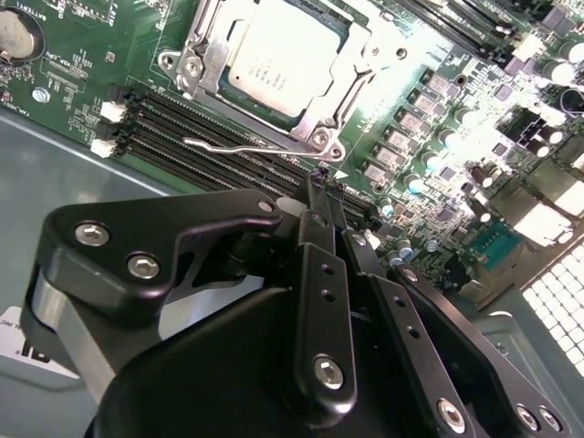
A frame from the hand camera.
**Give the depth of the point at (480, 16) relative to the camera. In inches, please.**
~6.1 inches.

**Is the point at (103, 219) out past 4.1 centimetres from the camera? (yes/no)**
Yes.

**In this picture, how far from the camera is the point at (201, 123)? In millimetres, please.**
~184 millimetres.

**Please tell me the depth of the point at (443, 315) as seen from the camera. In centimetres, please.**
~10.4 centimetres.

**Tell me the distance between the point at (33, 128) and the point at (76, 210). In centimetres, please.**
~14.9 centimetres.

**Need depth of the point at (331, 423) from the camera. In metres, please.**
~0.060 metres.

